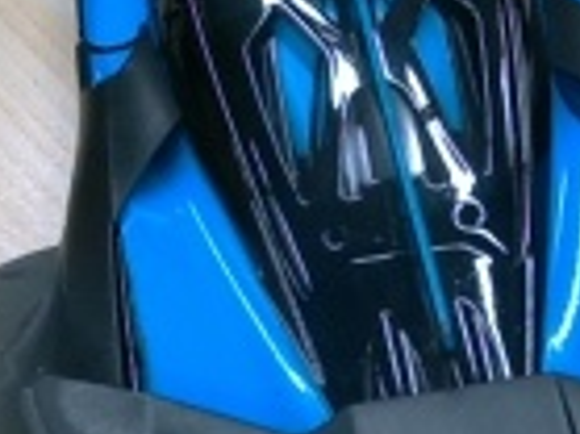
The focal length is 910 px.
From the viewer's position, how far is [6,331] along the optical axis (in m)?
0.074

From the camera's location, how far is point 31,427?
64 mm

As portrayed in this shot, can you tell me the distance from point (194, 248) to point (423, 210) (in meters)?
0.019

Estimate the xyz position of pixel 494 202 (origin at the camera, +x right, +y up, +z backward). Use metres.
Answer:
(0.017, 0.001, -0.074)

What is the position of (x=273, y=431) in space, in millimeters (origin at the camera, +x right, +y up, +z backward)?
(-1, -15, -62)

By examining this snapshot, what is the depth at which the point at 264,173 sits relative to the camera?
76 mm

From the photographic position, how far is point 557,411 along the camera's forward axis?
0.060 m

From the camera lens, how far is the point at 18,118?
0.130 metres

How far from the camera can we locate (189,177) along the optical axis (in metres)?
0.078

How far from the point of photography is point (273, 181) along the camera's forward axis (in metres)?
0.076

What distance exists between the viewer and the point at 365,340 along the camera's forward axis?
0.226 ft

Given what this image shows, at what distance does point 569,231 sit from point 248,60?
0.102 feet

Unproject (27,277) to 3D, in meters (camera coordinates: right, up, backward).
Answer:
(-0.024, -0.006, -0.083)

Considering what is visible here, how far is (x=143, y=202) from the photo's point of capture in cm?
7.6

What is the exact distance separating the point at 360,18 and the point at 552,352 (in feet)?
0.109
